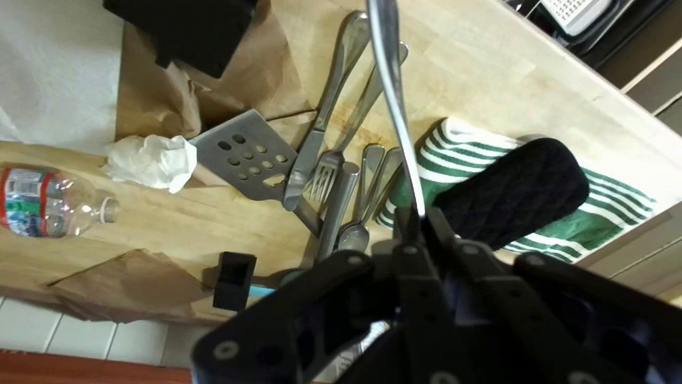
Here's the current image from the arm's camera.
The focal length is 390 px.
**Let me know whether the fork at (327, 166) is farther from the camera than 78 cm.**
no

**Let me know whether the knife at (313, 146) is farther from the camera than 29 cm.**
yes

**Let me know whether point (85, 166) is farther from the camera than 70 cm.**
no

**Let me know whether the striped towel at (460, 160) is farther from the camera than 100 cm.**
no

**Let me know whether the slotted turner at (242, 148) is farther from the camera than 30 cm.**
yes

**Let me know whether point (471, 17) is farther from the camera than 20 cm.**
yes

